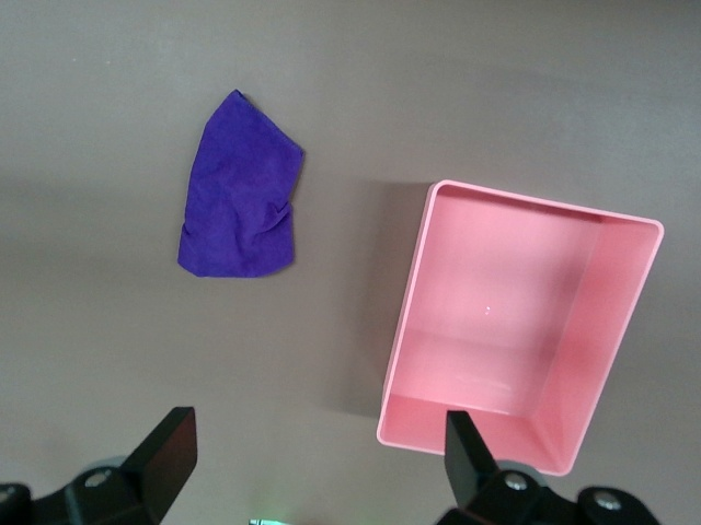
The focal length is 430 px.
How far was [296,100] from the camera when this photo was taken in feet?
1.665

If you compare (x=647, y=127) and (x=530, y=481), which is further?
(x=647, y=127)

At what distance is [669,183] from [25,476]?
1.026 meters

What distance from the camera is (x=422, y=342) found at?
57.8 cm

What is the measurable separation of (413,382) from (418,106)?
0.366 meters

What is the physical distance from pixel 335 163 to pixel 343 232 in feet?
0.286

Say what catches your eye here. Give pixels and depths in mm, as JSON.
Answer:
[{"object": "empty pink bin", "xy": [613, 317], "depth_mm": 478}, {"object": "purple cloth", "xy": [241, 191], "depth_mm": 527}]

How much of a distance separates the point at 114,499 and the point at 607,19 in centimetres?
60.1

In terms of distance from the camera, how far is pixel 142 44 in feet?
1.634

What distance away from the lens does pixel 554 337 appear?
56.7 cm

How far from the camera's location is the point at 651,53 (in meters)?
0.475

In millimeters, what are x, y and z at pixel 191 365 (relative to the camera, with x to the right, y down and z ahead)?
(-234, 147, 610)

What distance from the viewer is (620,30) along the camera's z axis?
0.471 metres

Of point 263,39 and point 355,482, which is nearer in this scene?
point 263,39

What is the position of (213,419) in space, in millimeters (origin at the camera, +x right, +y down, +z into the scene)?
(-210, 233, 632)

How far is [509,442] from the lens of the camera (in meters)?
0.550

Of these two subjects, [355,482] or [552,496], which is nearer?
[552,496]

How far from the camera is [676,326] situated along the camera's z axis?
0.559 metres
